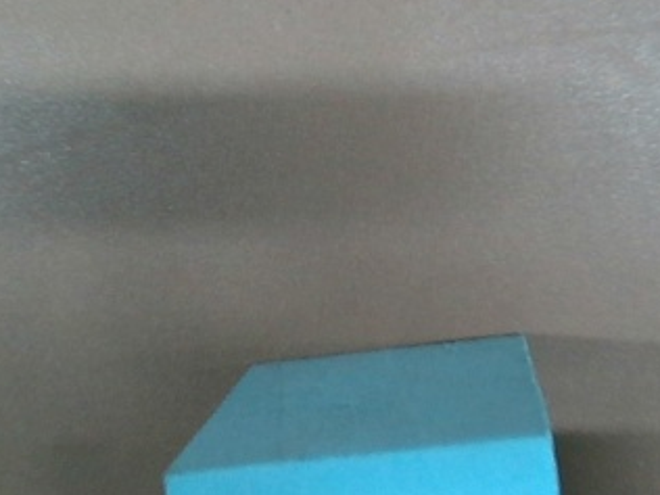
depth of point <82, 318>	19.2 cm
point <209, 270> depth (from camera)	18.6 cm
point <186, 487> camera distance	12.7 cm
point <253, 42> depth estimate	17.7 cm
point <326, 264> depth value	18.1 cm
point <149, 345> camera depth	19.1 cm
distance between point <186, 487> and point <326, 264>	6.7 cm
3D dist point <82, 318> to point <149, 345>	1.6 cm
